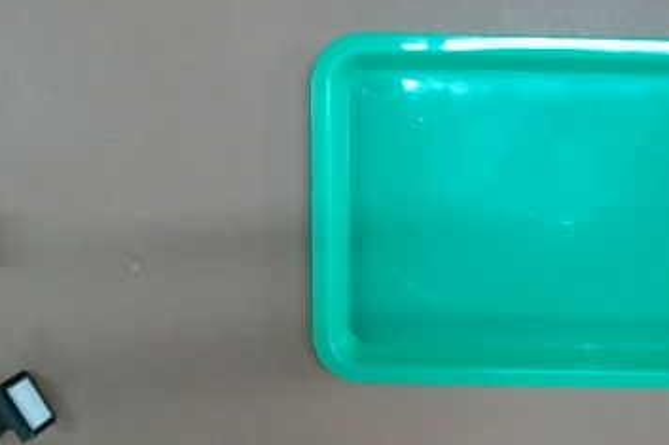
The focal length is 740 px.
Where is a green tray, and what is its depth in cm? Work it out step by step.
Pixel: (539, 203)
Edges: (533, 384), (541, 38)
Apparent size = √((541 - 533)² + (384 - 38)²) = 346 px
True size ≈ 26.2 cm
Depth = focal length × true size / apparent size = 740 × 26.2 / 346 = 56.0 cm
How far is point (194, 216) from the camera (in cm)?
57.9
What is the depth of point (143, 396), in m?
0.606
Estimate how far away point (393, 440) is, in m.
0.609
